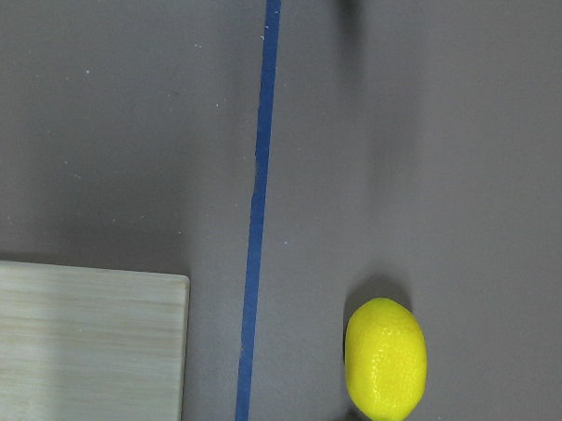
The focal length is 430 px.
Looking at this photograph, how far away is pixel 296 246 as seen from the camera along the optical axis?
31.7cm

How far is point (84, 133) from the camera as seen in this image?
0.304m

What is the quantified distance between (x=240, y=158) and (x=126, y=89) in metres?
0.093

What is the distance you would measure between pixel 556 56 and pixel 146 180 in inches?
12.30

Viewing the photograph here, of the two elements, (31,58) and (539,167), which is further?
(539,167)

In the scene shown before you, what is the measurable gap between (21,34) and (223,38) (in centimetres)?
13.8

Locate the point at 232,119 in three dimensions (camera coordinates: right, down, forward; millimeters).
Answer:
(-35, -65, 307)

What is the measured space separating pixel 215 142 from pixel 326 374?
193mm

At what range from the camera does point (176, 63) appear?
302 mm

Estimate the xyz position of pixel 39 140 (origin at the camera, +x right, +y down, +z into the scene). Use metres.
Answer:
(-0.170, -0.049, 0.303)

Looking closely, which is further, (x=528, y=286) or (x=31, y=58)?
(x=528, y=286)

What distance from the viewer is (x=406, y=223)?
1.045ft

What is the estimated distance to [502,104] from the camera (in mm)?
314

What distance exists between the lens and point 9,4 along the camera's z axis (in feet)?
0.964

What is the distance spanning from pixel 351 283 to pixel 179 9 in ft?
0.759

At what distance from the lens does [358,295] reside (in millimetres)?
322

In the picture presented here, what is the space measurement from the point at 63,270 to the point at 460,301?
29.2 cm

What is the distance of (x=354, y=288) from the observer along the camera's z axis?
0.321m

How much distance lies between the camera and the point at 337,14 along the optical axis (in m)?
0.303

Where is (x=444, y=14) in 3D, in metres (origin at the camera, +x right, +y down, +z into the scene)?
(0.117, -0.141, 0.306)
